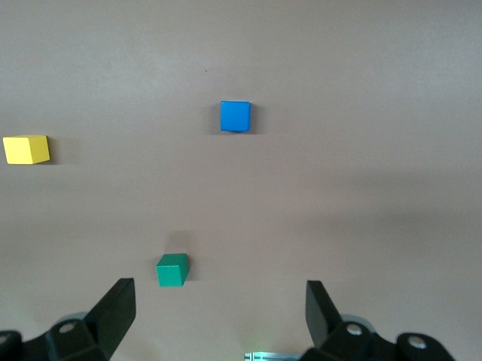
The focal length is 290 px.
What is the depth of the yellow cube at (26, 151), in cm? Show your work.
Real span ≈ 5.1 cm
Edges: (26, 135), (26, 163)
Span in the image = 163 − 135 = 28 px
Distance from the camera = focal length × real span ÷ span in the image = 290 × 5.1 ÷ 28 = 52.8 cm
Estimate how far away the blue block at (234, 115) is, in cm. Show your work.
Real span ≈ 4.9 cm
Edges: (234, 131), (235, 101)
Span in the image = √((235 − 234)² + (131 − 101)²) = 30 px
Distance from the camera = focal length × real span ÷ span in the image = 290 × 4.9 ÷ 30 = 47.4 cm
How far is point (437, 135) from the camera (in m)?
0.531
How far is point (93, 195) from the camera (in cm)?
60.0
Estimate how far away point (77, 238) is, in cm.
62.7
